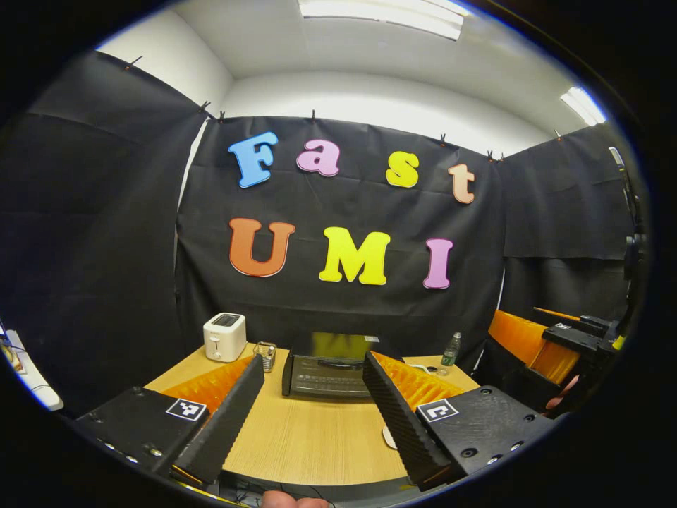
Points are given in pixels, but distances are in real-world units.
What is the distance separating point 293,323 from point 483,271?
3.365ft

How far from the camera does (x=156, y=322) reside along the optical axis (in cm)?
70.3

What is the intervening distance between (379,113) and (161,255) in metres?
1.472

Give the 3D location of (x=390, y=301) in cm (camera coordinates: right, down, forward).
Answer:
(25.9, 26.5, 107.1)

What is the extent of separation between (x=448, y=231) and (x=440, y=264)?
0.653ft

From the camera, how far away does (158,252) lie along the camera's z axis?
0.737 meters

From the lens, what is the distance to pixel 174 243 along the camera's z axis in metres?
0.869

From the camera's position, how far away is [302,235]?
1.031 metres

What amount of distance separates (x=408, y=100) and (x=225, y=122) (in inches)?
47.31

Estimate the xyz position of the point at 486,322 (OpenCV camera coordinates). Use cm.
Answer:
(84.6, 42.2, 101.4)

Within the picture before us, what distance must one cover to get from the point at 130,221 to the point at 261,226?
0.607 meters

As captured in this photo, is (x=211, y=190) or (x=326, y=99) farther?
(x=326, y=99)

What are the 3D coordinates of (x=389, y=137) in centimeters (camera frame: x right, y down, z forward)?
(30.1, -74.1, 109.5)

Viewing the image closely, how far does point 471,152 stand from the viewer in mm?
1096

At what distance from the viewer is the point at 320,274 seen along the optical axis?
1041 millimetres

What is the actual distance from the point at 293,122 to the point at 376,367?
1.311 metres

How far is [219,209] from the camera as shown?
3.129 feet

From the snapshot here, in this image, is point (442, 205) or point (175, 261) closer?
point (175, 261)

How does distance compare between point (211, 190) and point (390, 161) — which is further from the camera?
point (390, 161)

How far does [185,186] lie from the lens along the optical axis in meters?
0.881

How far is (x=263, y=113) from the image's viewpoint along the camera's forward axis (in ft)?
3.387
